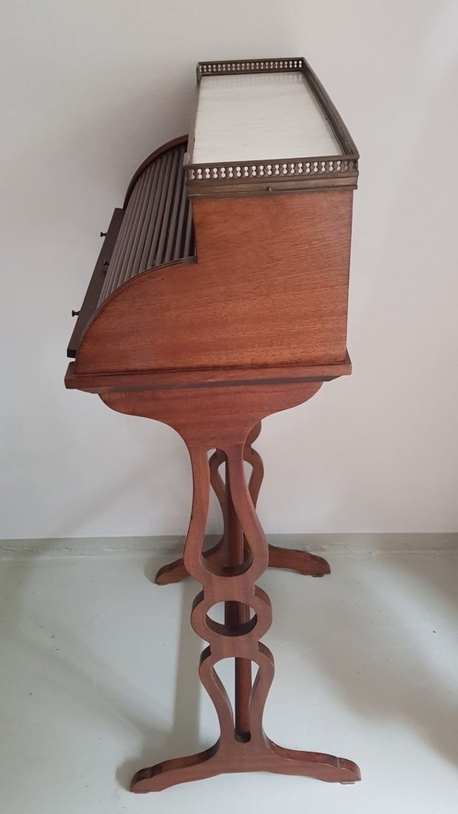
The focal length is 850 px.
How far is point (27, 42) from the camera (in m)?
1.676
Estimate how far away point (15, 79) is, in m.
1.715
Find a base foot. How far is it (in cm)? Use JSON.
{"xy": [245, 764], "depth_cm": 182.7}
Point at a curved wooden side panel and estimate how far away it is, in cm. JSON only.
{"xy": [237, 291], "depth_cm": 127.8}
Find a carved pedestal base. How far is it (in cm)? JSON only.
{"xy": [229, 577], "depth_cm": 156.9}
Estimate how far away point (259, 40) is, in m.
1.680
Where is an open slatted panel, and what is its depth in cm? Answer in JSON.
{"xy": [154, 222], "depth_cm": 150.3}
